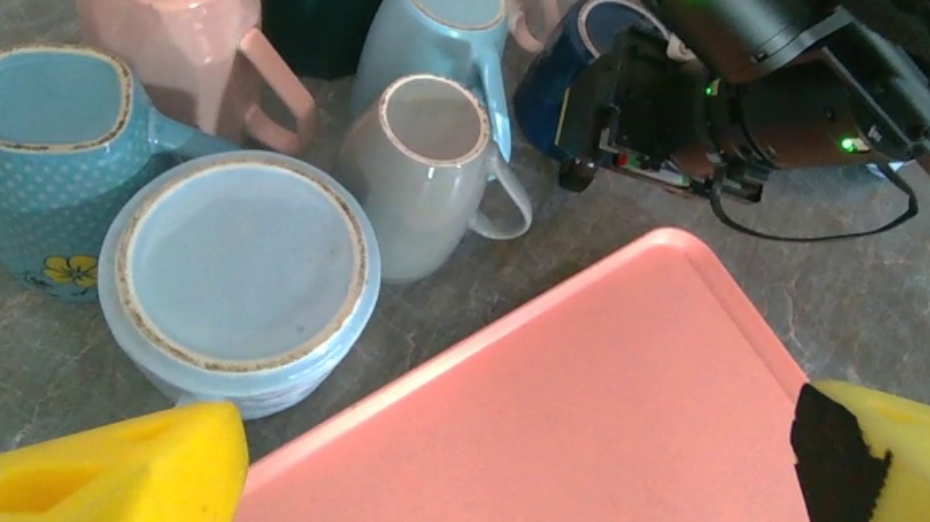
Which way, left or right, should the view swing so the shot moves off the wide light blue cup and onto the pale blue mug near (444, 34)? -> Right
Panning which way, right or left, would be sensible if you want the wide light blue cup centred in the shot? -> Left
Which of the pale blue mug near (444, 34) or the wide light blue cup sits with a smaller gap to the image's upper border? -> The pale blue mug
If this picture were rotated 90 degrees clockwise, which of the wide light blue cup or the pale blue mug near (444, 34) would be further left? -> The wide light blue cup
